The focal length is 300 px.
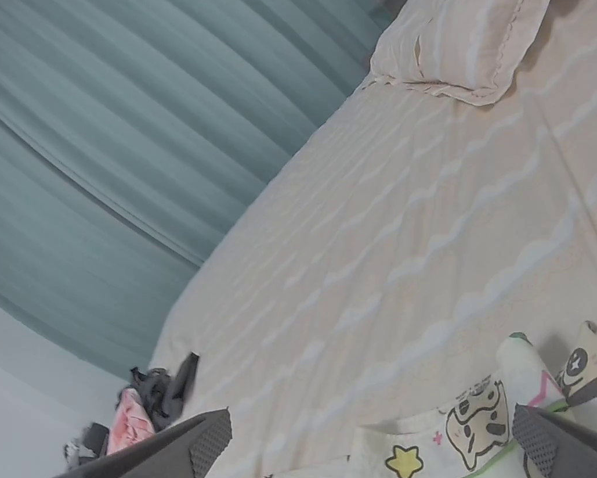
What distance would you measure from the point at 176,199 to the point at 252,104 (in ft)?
2.105

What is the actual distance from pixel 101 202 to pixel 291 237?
1550 millimetres

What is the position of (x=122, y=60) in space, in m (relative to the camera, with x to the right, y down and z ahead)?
(-0.880, -0.852, 1.282)

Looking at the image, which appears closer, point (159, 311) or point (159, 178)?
point (159, 178)

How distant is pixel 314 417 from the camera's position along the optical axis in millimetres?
238

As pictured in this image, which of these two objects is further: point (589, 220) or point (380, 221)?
point (380, 221)

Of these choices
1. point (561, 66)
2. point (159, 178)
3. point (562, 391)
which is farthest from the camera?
point (159, 178)

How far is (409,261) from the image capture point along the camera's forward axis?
0.254m

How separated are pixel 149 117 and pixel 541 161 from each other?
1651 mm

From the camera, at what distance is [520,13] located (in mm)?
267

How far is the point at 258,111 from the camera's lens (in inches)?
56.00

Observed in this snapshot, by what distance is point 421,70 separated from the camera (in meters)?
0.454

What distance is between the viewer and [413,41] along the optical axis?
46.0 cm

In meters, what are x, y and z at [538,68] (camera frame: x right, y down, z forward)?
(0.261, -0.206, 0.250)

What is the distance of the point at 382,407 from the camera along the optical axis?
187 millimetres

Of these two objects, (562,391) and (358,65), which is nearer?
(562,391)

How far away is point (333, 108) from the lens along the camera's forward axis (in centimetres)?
142.5

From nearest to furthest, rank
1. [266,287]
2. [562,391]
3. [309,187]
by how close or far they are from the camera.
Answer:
[562,391] → [266,287] → [309,187]

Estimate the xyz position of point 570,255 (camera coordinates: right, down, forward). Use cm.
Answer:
(15.7, 0.7, 13.1)

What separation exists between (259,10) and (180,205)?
103.8cm

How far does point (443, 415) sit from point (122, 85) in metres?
1.766

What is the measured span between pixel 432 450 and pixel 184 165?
64.63 inches

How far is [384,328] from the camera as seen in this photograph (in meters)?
0.232
